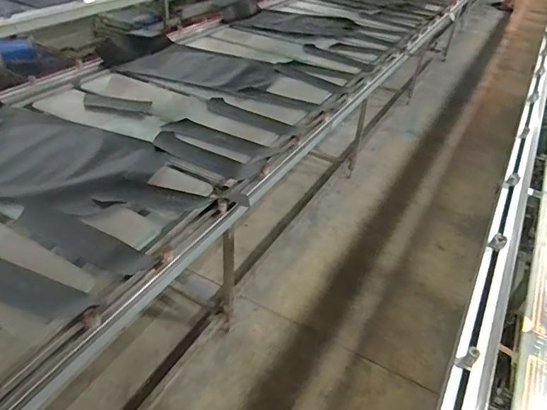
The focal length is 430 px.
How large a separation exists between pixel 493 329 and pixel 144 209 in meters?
0.91

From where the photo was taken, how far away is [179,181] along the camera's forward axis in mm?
1284

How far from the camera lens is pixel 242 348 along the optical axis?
5.755ft

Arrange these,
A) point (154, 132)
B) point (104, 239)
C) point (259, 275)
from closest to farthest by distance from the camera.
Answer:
point (104, 239), point (154, 132), point (259, 275)

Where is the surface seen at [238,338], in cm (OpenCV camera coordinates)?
(-14.3, 54.6, 177.4)

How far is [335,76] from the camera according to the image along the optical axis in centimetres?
207.1

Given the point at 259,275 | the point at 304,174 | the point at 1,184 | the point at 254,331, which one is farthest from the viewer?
the point at 304,174

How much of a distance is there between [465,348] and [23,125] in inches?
58.28

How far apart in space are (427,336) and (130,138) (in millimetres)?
1557

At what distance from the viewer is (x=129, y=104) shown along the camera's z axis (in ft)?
5.51

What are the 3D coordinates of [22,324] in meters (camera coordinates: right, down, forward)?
(-0.509, 0.241, 0.878)

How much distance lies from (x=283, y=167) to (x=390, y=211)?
1.14 meters

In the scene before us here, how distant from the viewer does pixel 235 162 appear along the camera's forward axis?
1.42 metres

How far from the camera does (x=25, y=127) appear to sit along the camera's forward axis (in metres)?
1.46

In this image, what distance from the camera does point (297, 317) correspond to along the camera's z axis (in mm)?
1784

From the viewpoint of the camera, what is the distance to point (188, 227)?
3.615 feet

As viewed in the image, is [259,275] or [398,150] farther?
[398,150]

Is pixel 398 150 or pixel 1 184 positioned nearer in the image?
pixel 1 184

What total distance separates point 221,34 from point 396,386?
222.2cm

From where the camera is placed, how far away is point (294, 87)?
76.43 inches

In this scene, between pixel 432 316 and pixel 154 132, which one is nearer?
pixel 154 132

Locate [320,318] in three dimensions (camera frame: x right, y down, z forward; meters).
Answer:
(0.194, 0.467, 1.784)

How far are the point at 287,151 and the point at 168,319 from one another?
90.9cm
